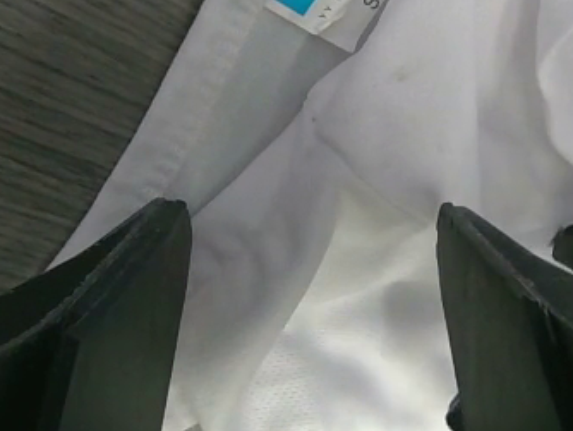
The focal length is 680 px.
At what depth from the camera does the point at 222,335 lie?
0.165 metres

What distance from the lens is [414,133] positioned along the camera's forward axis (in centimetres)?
14.8

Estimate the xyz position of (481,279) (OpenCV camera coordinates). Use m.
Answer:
(0.032, 0.010, 0.112)

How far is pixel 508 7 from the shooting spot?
169 mm

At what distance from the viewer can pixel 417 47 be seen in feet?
0.469

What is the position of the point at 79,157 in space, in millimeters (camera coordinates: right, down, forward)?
(-44, -13, 146)

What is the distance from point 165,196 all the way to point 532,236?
0.114 m

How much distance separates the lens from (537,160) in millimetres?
193

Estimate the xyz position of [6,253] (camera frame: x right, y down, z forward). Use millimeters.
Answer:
(-59, 8, 148)

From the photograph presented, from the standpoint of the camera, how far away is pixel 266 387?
174 mm

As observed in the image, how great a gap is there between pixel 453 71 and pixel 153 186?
73 millimetres

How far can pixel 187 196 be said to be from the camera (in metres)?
0.160

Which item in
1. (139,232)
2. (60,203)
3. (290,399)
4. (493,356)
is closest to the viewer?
(493,356)

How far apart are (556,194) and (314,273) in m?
0.087

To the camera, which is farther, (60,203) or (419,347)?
(419,347)

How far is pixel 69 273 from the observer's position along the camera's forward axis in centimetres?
10.5

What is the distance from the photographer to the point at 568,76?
180 millimetres

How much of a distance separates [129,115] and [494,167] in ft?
0.347

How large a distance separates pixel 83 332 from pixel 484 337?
0.204 ft

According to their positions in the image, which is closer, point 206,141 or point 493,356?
point 493,356

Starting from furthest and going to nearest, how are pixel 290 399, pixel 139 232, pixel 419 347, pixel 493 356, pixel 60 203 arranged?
1. pixel 419 347
2. pixel 290 399
3. pixel 60 203
4. pixel 139 232
5. pixel 493 356

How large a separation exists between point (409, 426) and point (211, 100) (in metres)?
0.123
